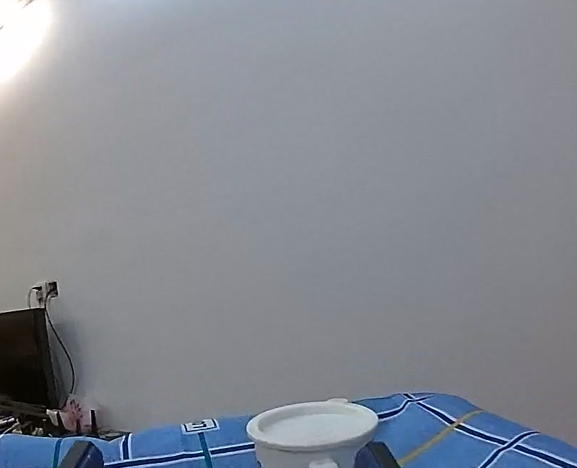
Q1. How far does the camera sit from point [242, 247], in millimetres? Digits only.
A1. 1397

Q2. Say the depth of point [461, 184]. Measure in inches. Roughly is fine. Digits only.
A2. 44

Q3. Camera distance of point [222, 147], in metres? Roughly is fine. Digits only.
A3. 1.46

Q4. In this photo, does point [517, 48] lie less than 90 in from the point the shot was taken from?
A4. yes

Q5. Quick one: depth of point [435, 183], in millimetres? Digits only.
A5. 1160

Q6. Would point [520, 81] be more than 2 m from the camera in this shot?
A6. no

